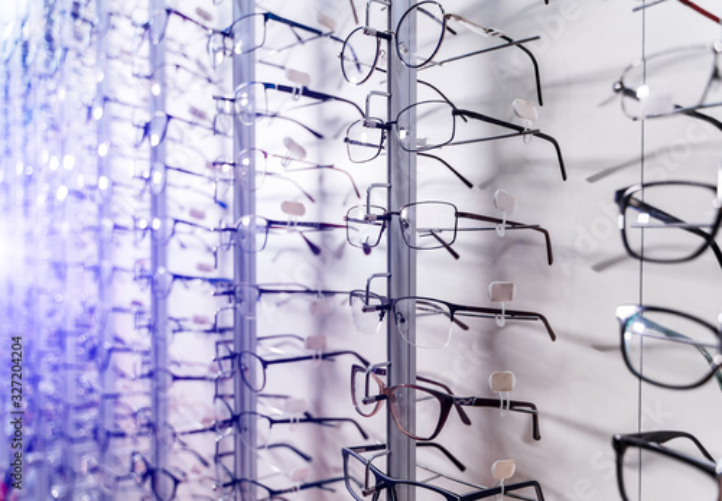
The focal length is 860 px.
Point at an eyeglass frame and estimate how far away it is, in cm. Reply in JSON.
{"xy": [454, 130], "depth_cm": 60.2}
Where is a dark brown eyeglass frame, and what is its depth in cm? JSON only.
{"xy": [442, 244], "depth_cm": 65.2}
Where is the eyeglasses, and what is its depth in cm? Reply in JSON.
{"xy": [428, 132], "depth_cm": 63.6}
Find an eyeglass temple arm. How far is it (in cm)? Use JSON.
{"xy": [516, 129], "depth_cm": 59.8}
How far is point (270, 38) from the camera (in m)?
0.841
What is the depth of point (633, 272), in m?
0.563
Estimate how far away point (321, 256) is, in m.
0.799
